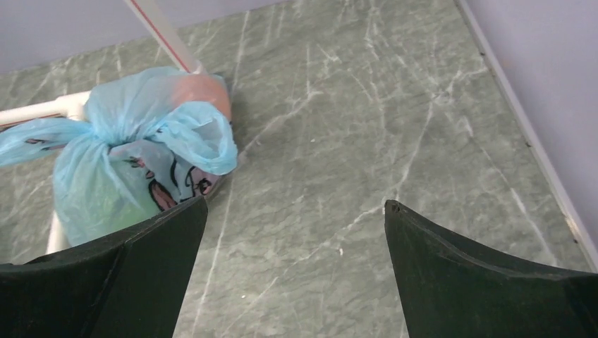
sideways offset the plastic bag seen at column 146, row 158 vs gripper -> left 16.9 cm
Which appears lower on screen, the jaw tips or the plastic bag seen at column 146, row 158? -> the jaw tips
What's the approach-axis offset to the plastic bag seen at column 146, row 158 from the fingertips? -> ~14.2 cm
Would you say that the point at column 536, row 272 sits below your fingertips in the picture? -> yes
